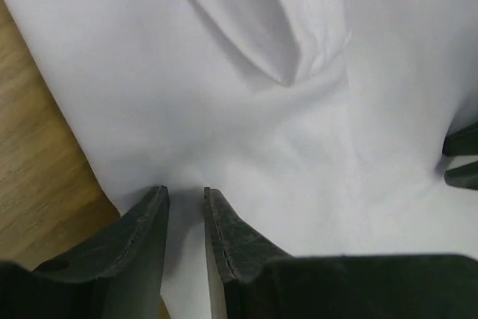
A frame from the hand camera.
Does the ray from the fingers go within 3 cm of the white cloth @ 287,65? True or false?

false

How far in front of the end effector tip, along its axis, is the white cloth @ 287,65 (cm)?

~3.9 cm

